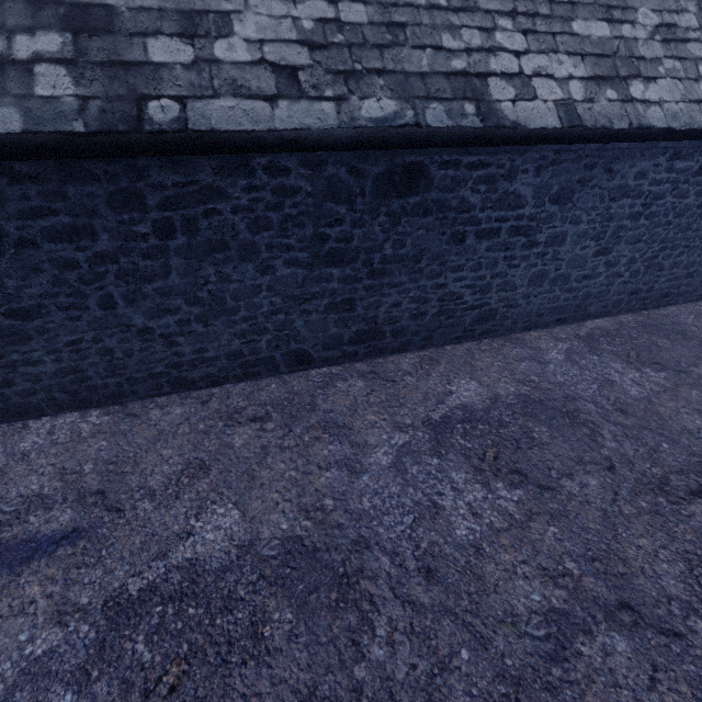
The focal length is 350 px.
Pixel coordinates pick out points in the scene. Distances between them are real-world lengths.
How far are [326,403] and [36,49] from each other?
4.09 meters

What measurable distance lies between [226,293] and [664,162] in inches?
231

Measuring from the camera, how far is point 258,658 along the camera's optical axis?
2477 mm

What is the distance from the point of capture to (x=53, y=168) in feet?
9.56

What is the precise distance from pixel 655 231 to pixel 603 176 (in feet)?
5.53

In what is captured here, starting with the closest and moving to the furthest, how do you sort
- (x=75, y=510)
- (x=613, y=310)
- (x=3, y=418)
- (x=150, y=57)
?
(x=150, y=57) < (x=75, y=510) < (x=3, y=418) < (x=613, y=310)

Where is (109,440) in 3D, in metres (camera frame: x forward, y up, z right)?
(3.95, -1.01, -2.72)

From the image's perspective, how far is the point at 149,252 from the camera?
3.49 m

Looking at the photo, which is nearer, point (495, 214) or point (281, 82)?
point (281, 82)

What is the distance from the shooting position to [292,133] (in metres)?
3.07

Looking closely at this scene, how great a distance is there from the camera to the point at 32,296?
135 inches

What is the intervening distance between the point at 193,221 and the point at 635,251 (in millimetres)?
6305

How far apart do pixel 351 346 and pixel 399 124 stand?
2666mm

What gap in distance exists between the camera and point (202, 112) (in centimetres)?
293

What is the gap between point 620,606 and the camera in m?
2.76

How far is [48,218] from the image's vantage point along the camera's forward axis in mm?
3094

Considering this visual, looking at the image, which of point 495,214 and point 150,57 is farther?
point 495,214

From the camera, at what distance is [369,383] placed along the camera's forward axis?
477 cm

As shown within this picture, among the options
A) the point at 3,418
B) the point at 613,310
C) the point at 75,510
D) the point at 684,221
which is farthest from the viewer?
the point at 613,310

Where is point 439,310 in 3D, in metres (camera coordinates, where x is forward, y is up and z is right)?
(5.02, 0.57, 1.26)

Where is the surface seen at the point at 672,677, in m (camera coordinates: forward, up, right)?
(2.43, -2.26, 2.23)

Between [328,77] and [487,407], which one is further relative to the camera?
[487,407]

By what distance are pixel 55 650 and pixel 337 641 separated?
6.57ft
